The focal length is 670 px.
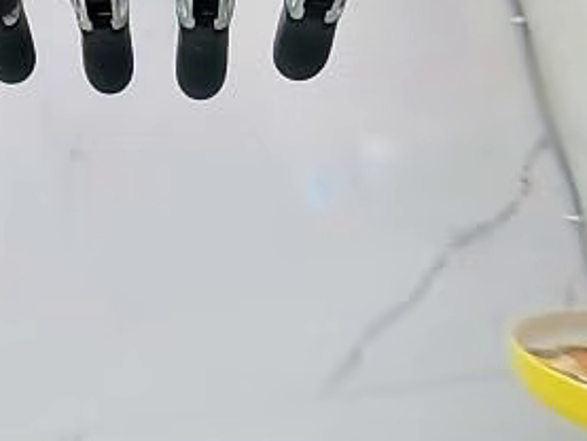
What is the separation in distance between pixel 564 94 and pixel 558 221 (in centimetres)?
12.8

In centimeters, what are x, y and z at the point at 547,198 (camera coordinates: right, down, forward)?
(24.8, -2.5, 75.4)

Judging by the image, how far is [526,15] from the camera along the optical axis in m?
0.737

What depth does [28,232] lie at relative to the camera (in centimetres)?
72.9

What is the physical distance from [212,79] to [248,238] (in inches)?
21.88

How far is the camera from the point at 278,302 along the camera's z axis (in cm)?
75.2

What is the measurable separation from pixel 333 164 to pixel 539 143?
0.201 metres

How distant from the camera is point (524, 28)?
0.738 metres

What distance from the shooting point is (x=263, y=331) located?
2.472ft

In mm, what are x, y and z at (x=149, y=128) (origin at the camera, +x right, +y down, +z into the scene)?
(-158, -101, 723)

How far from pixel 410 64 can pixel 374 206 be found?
15.5 cm

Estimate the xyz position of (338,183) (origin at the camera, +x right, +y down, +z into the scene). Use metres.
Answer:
(0.045, -0.040, 0.750)

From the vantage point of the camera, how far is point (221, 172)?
736mm

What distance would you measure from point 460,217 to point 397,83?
6.07 inches

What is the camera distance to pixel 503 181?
75.4 centimetres

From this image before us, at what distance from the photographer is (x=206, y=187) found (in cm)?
73.5

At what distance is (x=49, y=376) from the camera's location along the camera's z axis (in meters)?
0.746
